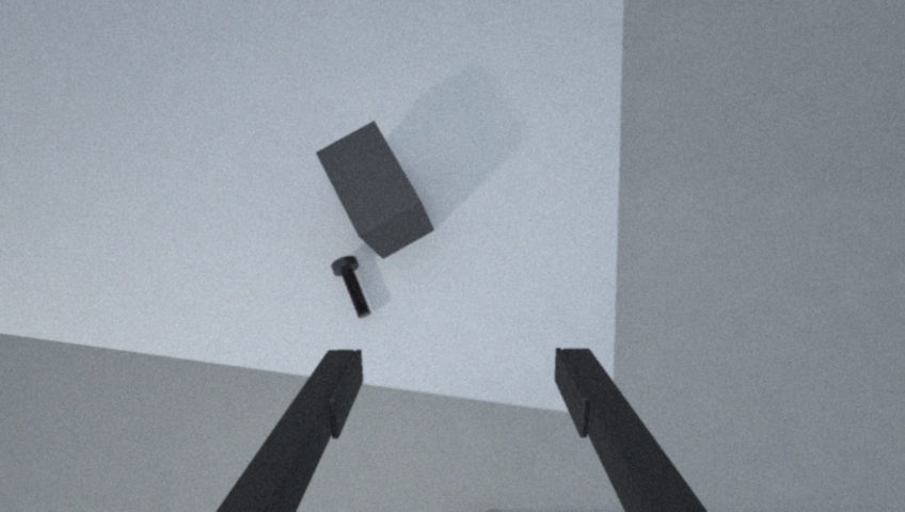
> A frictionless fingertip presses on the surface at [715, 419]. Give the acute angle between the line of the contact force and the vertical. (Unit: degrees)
around 0°
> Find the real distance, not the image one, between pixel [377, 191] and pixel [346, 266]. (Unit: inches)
around 4 inches
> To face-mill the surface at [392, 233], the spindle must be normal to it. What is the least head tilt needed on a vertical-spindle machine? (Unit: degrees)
around 90°
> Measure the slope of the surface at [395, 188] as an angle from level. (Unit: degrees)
around 0°
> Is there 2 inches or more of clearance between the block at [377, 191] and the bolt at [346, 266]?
no
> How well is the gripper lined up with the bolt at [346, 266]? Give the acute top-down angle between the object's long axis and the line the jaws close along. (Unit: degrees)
around 65°
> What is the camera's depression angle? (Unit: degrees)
around 74°
